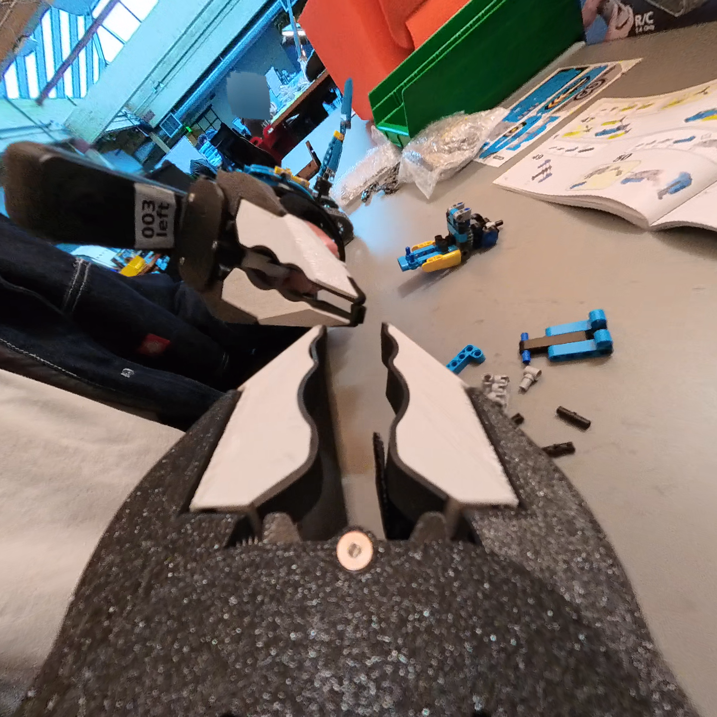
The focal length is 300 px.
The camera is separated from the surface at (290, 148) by 274.6 centimetres.
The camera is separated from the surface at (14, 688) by 17.4 centimetres.
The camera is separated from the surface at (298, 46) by 264.8 centimetres.
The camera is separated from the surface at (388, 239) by 41.5 centimetres.
